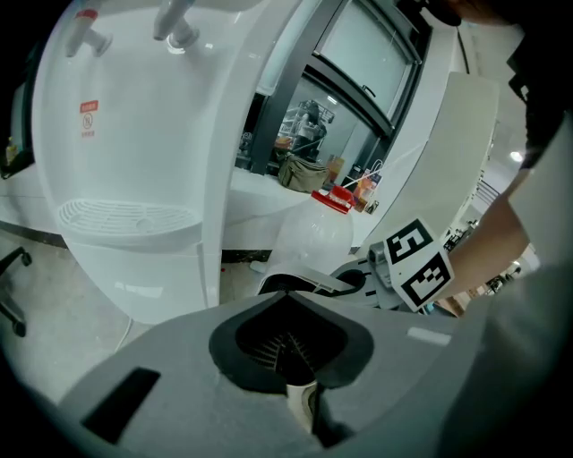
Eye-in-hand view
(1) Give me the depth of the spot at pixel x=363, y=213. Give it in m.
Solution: About 0.880 m
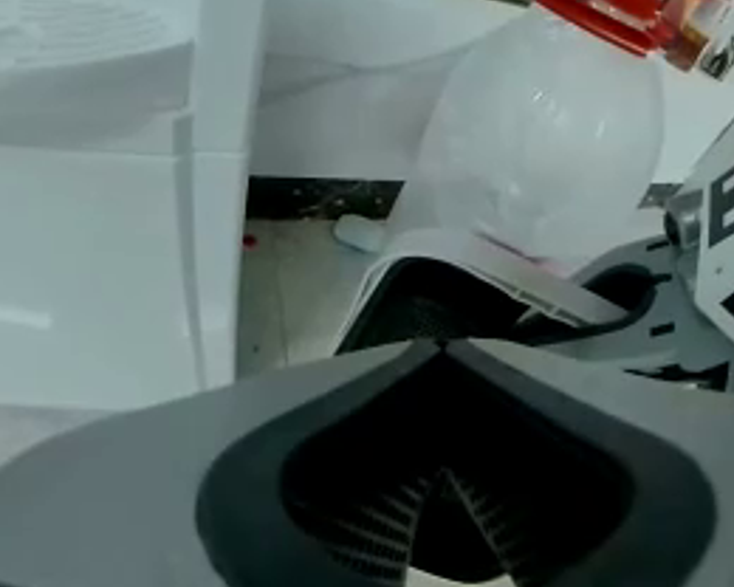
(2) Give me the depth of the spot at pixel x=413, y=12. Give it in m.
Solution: About 0.425 m
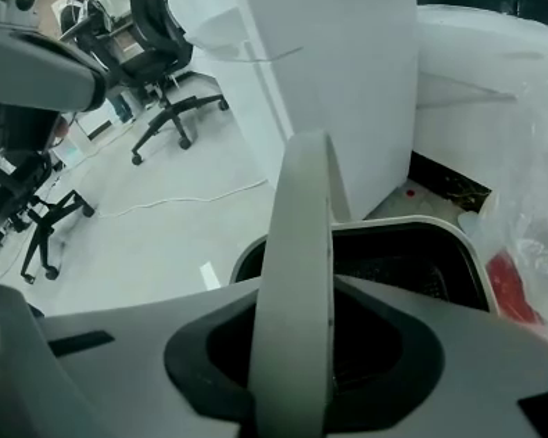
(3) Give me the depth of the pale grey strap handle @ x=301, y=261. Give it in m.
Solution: About 0.083 m
